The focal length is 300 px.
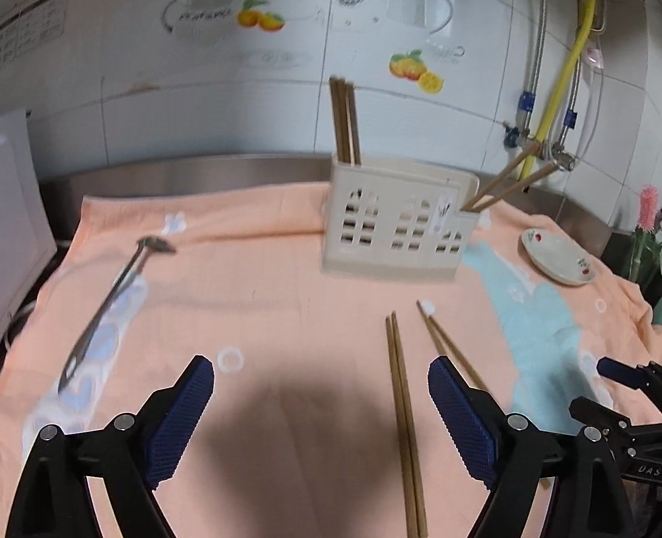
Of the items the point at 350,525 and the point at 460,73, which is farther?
the point at 460,73

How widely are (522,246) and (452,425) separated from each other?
554 mm

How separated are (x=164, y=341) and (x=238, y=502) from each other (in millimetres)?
166

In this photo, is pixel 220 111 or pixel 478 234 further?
pixel 478 234

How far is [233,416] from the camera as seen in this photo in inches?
8.31

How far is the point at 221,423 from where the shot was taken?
0.203 m

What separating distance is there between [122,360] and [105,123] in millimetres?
346

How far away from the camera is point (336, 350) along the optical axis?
0.283 metres

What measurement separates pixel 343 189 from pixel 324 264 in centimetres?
10.4

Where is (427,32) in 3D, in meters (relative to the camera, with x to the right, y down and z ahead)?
(0.153, -0.368, 0.341)

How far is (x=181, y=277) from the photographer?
330 millimetres

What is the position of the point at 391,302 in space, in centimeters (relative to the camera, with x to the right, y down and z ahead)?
(7.2, 3.9, 35.1)

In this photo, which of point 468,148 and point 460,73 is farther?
point 468,148

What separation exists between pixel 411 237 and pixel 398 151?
7.59 inches

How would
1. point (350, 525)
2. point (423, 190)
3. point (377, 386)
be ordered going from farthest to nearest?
point (423, 190), point (377, 386), point (350, 525)

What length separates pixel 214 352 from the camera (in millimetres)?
259

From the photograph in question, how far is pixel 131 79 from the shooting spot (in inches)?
11.38

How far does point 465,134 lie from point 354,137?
31.3 cm

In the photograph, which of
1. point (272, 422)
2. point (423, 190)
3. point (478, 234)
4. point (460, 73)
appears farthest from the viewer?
point (478, 234)

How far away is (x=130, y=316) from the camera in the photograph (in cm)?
25.4

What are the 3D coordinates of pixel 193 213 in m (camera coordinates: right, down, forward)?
(-0.201, -0.083, 0.405)

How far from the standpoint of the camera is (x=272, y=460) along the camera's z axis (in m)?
0.186

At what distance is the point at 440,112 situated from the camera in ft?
1.416
